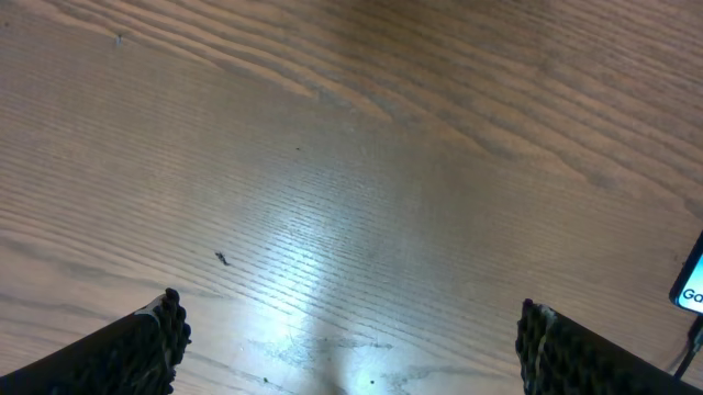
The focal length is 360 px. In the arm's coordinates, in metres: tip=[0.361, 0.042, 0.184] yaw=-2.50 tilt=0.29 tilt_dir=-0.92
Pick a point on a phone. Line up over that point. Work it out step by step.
Phone: pixel (687, 290)
Where the gripper would land: (354, 200)
Offset right in the image ≈ 0.273 m
Offset up in the image ≈ -0.071 m
Image right, in the arm's axes = (cos(yaw), sin(yaw)) = (cos(-2.50), sin(-2.50)) = (-0.801, -0.598)
Image up, in the arm's axes = (-sin(yaw), cos(yaw)) = (0.598, -0.801)
Move = offset right × image right + offset up × image up = 0.273 × (-0.801, -0.598) + (-0.071) × (0.598, -0.801) = (-0.261, -0.106) m
Goal = tip + move = (0.361, 0.042) + (-0.261, -0.106) = (0.100, -0.064) m
Distance to move = √((-0.261)² + (-0.106)²) = 0.282 m
Already lined up (within 0.02 m)? 0.282 ≥ 0.02, so no
